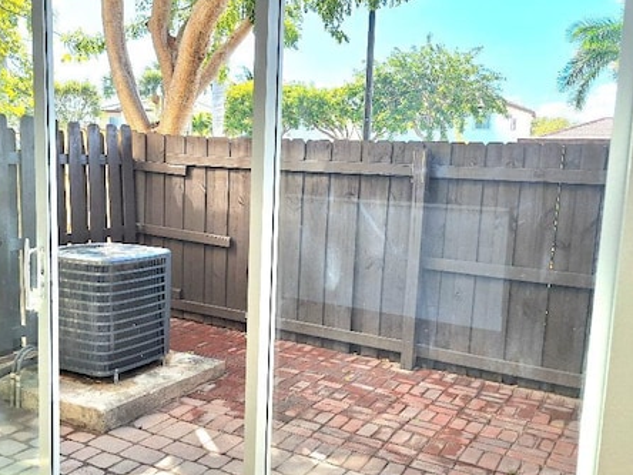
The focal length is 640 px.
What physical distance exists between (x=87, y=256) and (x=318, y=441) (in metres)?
1.81

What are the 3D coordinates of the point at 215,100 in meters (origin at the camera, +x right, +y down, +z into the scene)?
(-0.69, -0.94, 4.36)

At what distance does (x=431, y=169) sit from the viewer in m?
2.54

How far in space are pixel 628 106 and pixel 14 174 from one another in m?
1.96

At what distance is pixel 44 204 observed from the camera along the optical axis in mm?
2107

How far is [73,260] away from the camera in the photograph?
143 inches

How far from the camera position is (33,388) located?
2.25 m

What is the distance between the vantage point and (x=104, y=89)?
4.54 metres

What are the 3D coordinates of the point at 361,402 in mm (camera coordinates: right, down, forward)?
(205, 760, 2965)

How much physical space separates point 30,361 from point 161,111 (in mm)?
3184

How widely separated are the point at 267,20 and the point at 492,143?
2.83ft

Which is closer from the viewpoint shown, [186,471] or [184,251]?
[186,471]

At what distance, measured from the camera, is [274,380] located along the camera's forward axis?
1996mm

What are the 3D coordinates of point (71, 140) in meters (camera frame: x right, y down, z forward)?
(-1.76, -0.70, 4.52)

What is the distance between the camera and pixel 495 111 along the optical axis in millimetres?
2070

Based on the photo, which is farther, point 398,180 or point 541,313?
point 398,180

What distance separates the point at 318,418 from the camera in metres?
2.80

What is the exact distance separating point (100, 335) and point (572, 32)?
282 centimetres

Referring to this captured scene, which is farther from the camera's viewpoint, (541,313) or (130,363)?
(130,363)

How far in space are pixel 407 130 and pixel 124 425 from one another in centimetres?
211

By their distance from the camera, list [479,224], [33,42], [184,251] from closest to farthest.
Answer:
1. [33,42]
2. [479,224]
3. [184,251]

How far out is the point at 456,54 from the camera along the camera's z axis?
7.36ft

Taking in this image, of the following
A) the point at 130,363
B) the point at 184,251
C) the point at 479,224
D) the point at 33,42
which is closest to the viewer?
the point at 33,42
